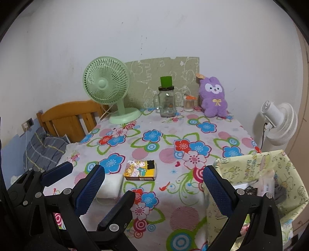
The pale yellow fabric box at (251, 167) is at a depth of 16.5 centimetres.
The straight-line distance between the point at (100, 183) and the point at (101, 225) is 4.1 centimetres.
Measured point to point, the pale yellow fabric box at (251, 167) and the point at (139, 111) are 54.6 centimetres apart.
